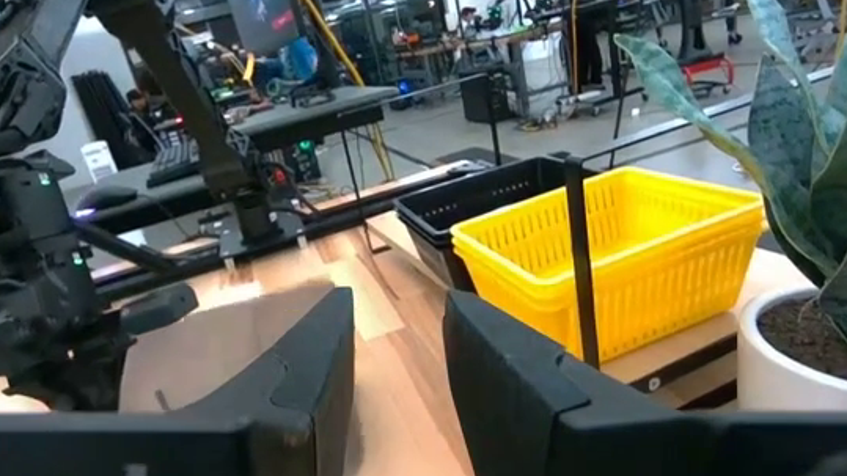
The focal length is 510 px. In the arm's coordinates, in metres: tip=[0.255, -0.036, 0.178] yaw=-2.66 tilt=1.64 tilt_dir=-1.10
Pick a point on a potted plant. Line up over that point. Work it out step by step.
Potted plant: pixel (802, 153)
Going straight down, the gripper lands: below the picture
Offset right in the picture ≈ 0.193 m
Offset up in the picture ≈ 0.135 m
Picture right, in the arm's axes = (cos(yaw), sin(yaw)) = (cos(-2.66), sin(-2.66)) = (-0.886, -0.463)
Picture up, in the arm's axes = (-sin(yaw), cos(yaw)) = (0.463, -0.886)
Move = offset right * picture right + offset up * picture up = 0.193 * (-0.886, -0.463) + 0.135 * (0.463, -0.886) = (-0.108, -0.209) m
Target = tip + move = (0.255, -0.036) + (-0.108, -0.209) = (0.147, -0.245) m
Distance to move = sqrt((-0.108)^2 + (-0.209)^2) = 0.235 m
Lined up to begin with (within 0.02 m)? 0.235 >= 0.02, so no
